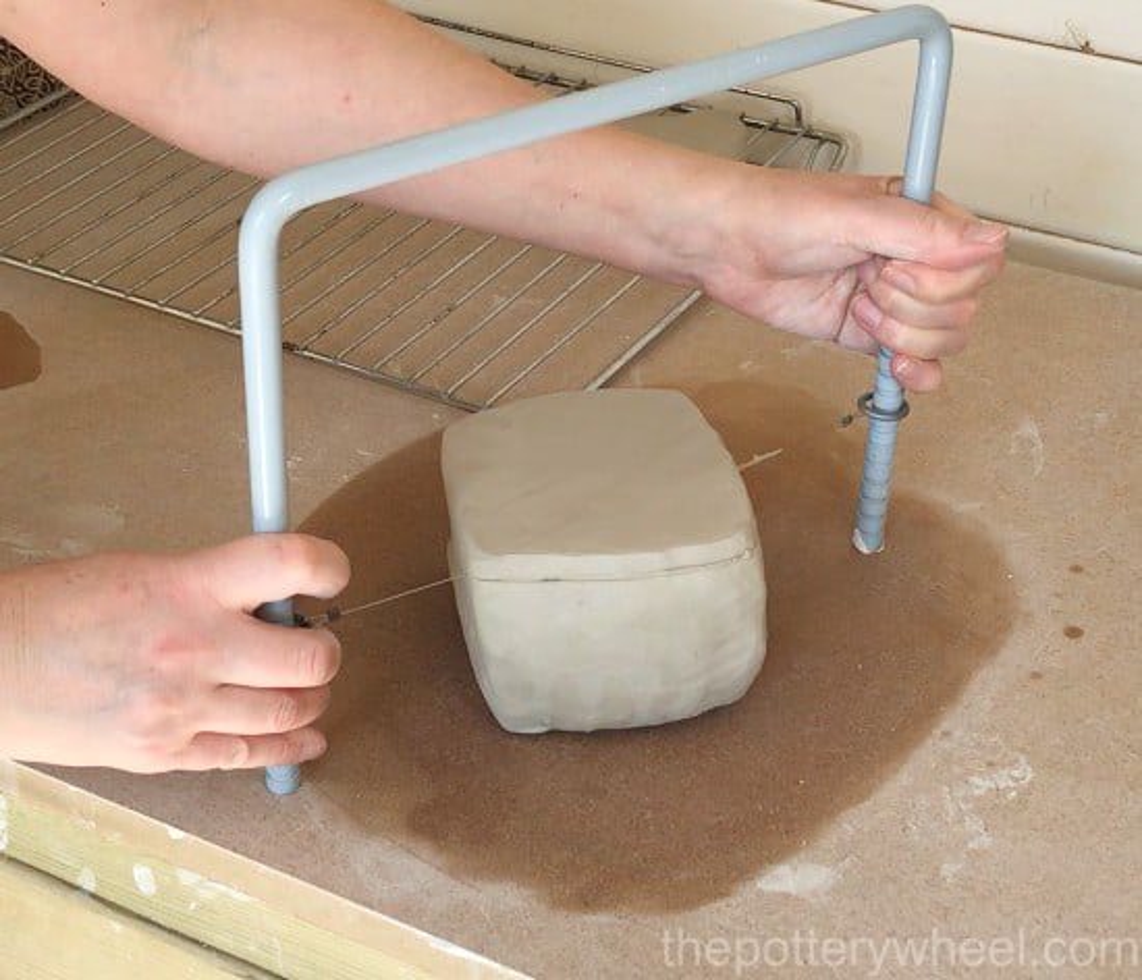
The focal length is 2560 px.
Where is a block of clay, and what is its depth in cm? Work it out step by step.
Location: (601, 561)
Edge pixels: (534, 399), (671, 719)
Apparent span = √((671 − 534)² + (719 − 399)²) = 348 px
True span ≈ 13.5 cm
Depth = focal length × true span / apparent span = 2560 × 13.5 / 348 = 99.3 cm
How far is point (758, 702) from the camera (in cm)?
102.9
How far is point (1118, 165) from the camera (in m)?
1.301
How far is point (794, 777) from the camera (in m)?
0.995
